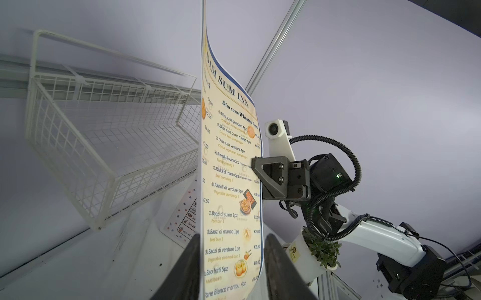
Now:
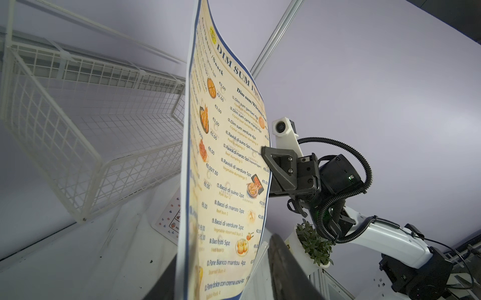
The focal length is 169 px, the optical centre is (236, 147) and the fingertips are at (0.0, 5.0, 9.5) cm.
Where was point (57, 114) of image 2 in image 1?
[74, 135]
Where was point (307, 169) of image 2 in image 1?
[298, 177]
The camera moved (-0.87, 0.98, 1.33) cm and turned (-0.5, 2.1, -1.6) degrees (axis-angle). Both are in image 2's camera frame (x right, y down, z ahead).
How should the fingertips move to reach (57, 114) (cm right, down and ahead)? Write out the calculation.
In image 1: (74, 135)
Lens distortion: small
With the camera's turn undone = (74, 135) rotated by (0.5, -2.1, 1.6) degrees = (62, 128)
Disparity in y = 128 - 114 = 14 px
Pixels from centre = 128 - 147 = -19 px
Depth = (focal length * move down - pixels from centre * move ahead) / disparity = (169 * 0.98 - (-19) * 1.33) / 14 = (165.62 - (-25.27)) / 14 = 190.89 / 14 = 13.6 cm
Right of the camera ~ -14.6 cm
Down from the camera ~ -2.5 cm
From the fingertips = (right, down, depth) - fingertips = (-14.6, -2.5, 13.6) - (0.0, 5.0, 9.5) = (-14.6, -7.5, 4.1) cm
Between the fingers? no
